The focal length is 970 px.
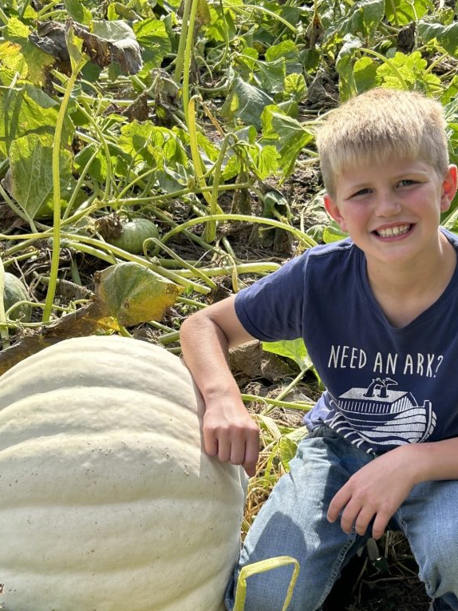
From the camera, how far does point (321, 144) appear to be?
1652 mm

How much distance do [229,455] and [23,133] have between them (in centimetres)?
117

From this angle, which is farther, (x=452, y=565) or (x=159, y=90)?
(x=159, y=90)

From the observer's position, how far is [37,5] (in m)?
3.83

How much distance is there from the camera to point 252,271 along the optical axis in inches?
97.7

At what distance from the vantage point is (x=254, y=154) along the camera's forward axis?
8.69 feet

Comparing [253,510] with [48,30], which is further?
[48,30]

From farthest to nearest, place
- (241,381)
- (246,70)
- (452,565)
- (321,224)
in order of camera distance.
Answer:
(246,70), (321,224), (241,381), (452,565)

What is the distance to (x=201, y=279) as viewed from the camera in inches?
100

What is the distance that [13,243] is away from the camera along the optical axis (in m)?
2.68

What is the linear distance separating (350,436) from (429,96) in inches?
56.2

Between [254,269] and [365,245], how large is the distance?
33.6 inches

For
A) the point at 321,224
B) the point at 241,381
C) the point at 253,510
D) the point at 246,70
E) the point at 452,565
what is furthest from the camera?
the point at 246,70

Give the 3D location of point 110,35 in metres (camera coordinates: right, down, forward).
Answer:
(-0.31, -0.70, 2.54)

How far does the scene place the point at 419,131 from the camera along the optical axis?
61.3 inches

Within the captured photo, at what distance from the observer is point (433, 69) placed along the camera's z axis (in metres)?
3.68

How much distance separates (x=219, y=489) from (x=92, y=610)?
28cm

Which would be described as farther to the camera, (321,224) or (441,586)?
(321,224)

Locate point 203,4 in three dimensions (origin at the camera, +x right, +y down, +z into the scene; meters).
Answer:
(-0.07, -0.87, 2.83)

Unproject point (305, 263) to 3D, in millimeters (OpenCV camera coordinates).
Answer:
(135, -75, 1725)

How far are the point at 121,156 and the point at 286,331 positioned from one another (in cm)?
111

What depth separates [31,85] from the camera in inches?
90.7

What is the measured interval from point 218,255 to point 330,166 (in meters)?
1.08
